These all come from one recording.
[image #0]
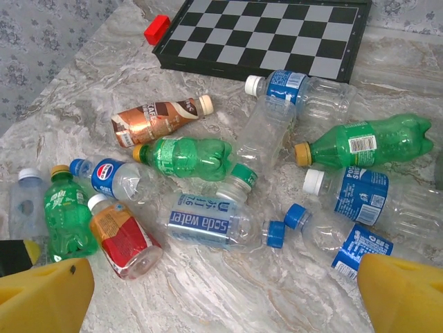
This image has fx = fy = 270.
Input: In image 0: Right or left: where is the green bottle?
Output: Right.
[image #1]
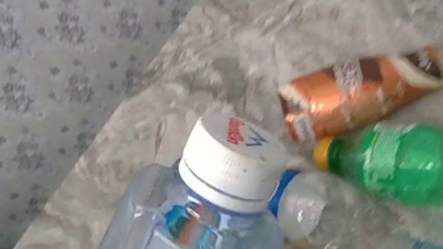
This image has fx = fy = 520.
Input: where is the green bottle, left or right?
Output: Right.
